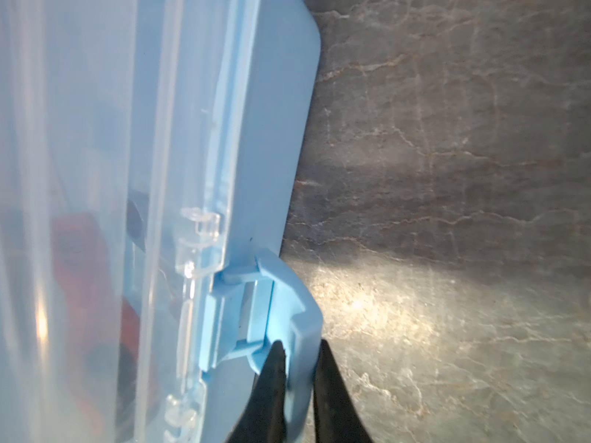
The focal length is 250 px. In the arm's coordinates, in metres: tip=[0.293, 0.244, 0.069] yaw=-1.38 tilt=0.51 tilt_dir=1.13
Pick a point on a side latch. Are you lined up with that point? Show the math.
Side latch: pixel (286, 299)
Going straight down, the gripper lands at: (336, 292)
Gap right in the image ≈ -0.003 m
Gap up in the image ≈ 0.023 m, ignoring height (the point only appears below the landing spot because of the viewpoint)
Image right, in the arm's axes = (cos(yaw), sin(yaw)) = (cos(-1.38), sin(-1.38)) = (0.190, -0.982)
Image up, in the arm's axes = (-sin(yaw), cos(yaw)) = (0.982, 0.190)
Move = gap right × image right + gap up × image up = -0.003 × (0.190, -0.982) + 0.023 × (0.982, 0.190) = (0.022, 0.007) m
Target = tip + move = (0.293, 0.244) + (0.022, 0.007) = (0.315, 0.251) m
Length of the move = √(0.022² + 0.007²) = 0.023 m
Lined up (within 0.02 m)? 0.023 ≥ 0.02, so no
